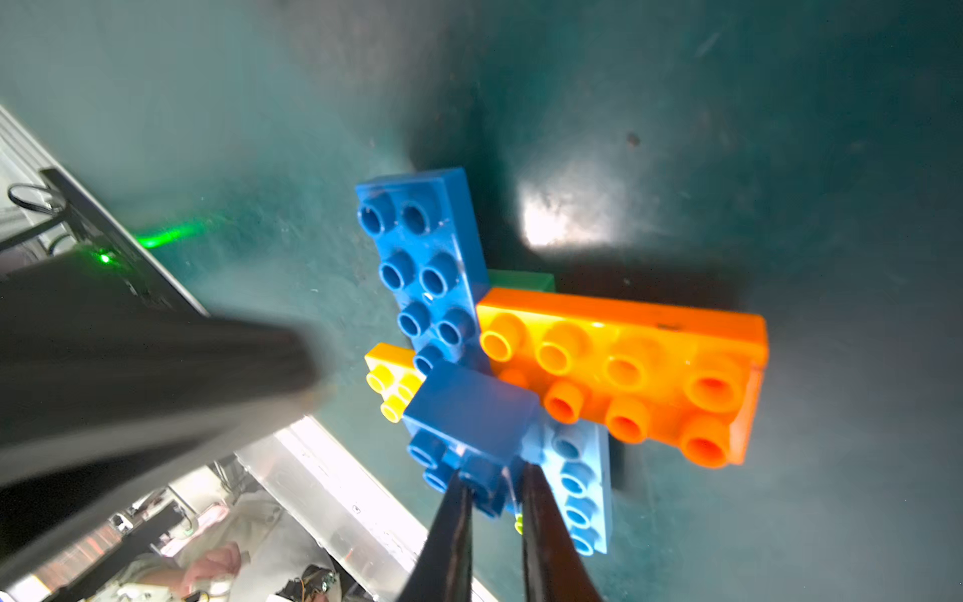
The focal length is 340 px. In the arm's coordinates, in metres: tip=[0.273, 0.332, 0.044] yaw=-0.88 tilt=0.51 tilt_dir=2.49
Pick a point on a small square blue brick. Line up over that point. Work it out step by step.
Small square blue brick: pixel (471, 411)
Spot straight below the gripper: (539, 384)
Error right in the picture ≈ -0.006 m
Error up in the picture ≈ 0.026 m (as if seen from straight overhead; perspective puts the point's pixel below the landing spot)
Picture right, in the arm's axes = (cos(yaw), sin(yaw)) = (cos(-0.88), sin(-0.88)) = (0.637, -0.771)
Picture up, in the arm's axes = (-sin(yaw), cos(yaw)) = (0.771, 0.637)
Move = error right × picture right + error up × picture up = -0.006 × (0.637, -0.771) + 0.026 × (0.771, 0.637) = (0.016, 0.021) m
Goal = tip + move = (0.273, 0.332) + (0.016, 0.021) = (0.289, 0.353) m
Length of the move = √(0.016² + 0.021²) = 0.026 m
Lined up already (within 0.02 m)? 0.026 ≥ 0.02, so no
